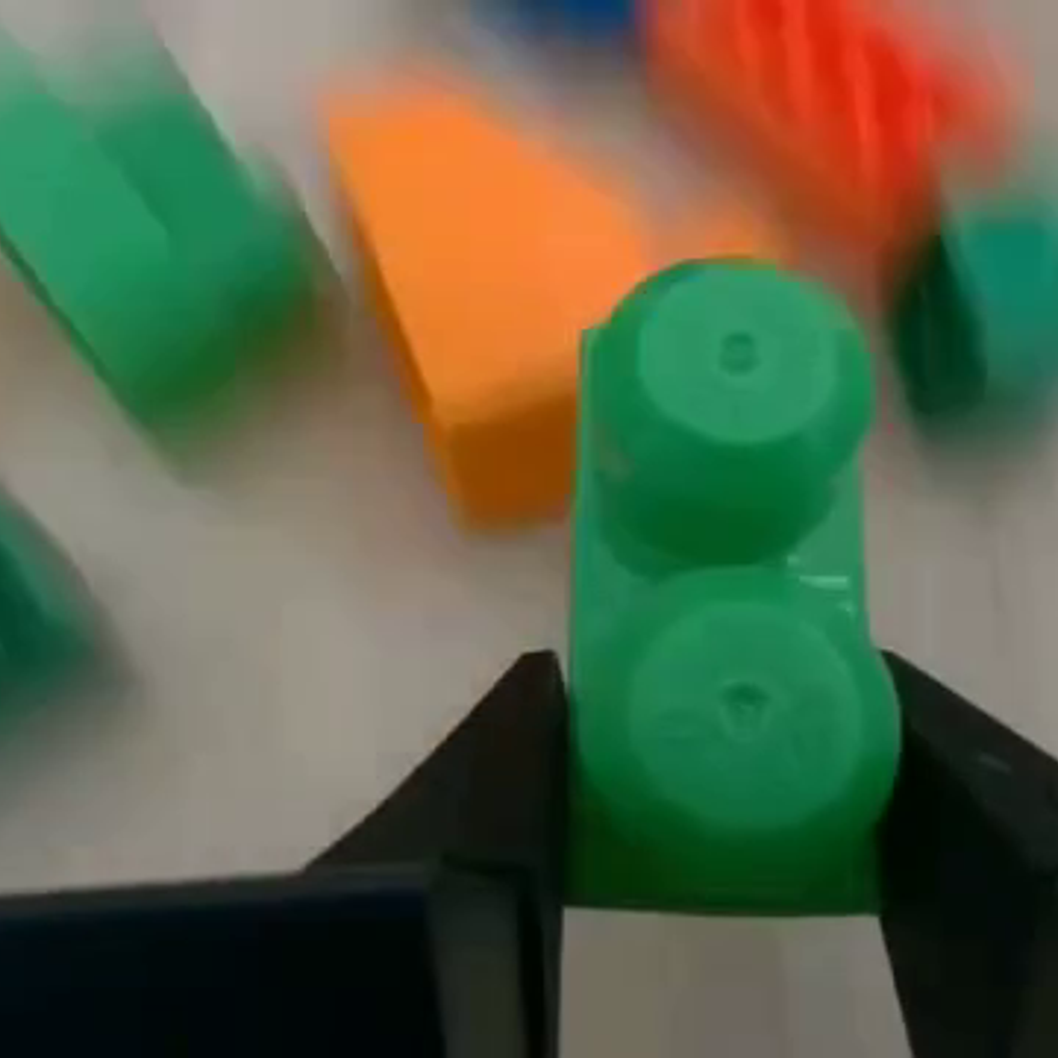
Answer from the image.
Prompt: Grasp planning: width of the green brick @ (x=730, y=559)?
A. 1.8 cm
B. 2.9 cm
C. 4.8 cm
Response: B. 2.9 cm

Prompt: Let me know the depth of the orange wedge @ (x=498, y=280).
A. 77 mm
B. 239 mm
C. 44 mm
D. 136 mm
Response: D. 136 mm

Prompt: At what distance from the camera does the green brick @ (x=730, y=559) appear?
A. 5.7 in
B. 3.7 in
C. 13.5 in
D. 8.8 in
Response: B. 3.7 in

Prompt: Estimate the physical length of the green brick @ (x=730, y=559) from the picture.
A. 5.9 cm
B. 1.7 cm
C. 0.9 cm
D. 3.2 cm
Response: A. 5.9 cm

